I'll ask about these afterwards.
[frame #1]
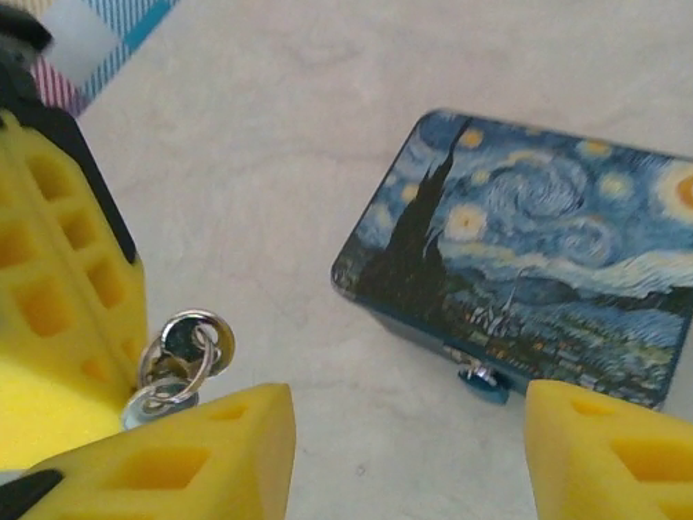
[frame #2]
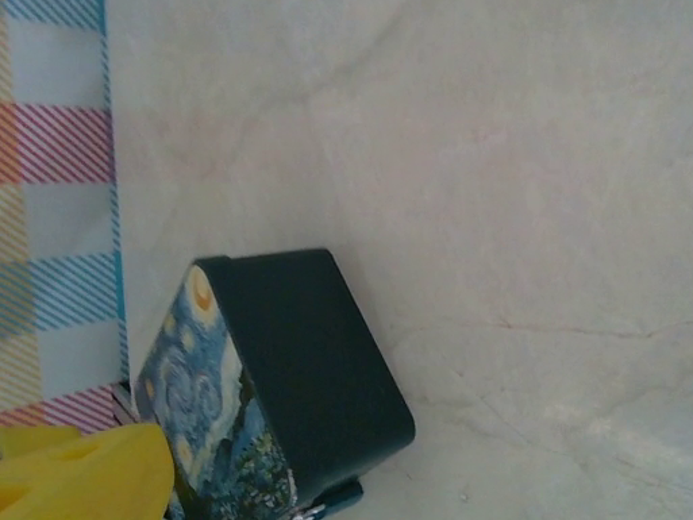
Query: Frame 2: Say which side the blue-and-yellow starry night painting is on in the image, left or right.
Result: left
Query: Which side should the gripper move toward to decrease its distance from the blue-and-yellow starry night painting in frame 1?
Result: right
